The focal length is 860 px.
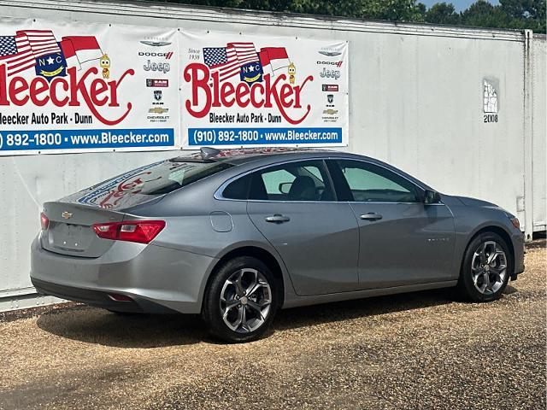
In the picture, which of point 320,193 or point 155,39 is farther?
point 155,39

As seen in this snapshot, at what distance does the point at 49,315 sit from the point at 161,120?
2446 millimetres

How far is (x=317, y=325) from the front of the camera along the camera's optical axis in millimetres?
7434

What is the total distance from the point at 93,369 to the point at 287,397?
1514mm

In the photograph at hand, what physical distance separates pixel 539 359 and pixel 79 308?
4.33 metres

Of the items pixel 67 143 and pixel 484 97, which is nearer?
pixel 67 143

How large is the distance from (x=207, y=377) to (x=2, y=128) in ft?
12.2

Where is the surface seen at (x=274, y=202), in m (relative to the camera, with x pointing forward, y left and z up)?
(7.05, -0.01, 0.02)

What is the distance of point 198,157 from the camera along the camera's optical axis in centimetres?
766

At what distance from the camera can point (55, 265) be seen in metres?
6.67

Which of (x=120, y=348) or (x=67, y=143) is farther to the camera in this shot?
(x=67, y=143)

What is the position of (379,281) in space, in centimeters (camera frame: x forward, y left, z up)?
(756, -93, -67)

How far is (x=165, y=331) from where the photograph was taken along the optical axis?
718 cm

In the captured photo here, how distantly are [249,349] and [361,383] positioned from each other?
113 cm

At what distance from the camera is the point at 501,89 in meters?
12.5

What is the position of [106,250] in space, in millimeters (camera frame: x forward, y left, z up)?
(6352, 1232, -337)

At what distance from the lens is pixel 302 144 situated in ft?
34.1

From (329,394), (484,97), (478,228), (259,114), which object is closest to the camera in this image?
(329,394)

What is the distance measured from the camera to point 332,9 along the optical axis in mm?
25516

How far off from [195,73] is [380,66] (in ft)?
9.00

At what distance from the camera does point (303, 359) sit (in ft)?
20.7

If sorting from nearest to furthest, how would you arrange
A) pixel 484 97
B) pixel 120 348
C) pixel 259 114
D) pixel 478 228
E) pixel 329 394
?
pixel 329 394 < pixel 120 348 < pixel 478 228 < pixel 259 114 < pixel 484 97

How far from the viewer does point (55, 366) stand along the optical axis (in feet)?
20.4
